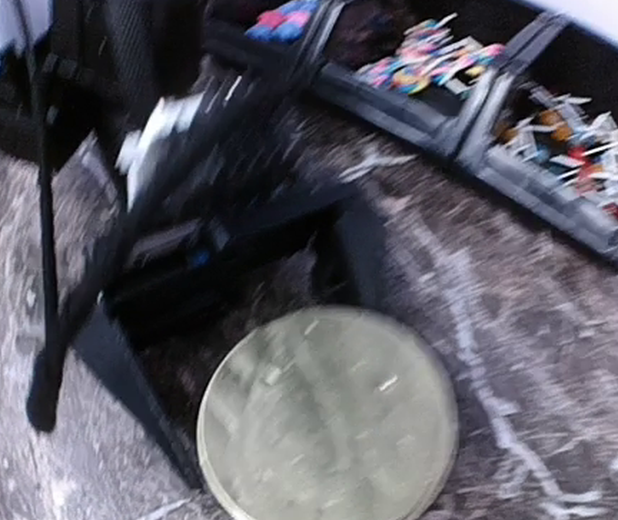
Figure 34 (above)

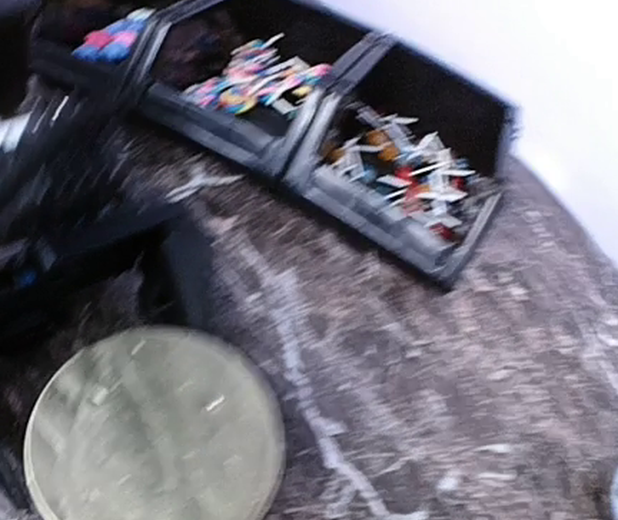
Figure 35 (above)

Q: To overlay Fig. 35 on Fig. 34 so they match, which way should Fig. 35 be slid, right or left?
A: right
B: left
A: A
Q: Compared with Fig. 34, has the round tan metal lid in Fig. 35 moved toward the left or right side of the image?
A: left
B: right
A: A
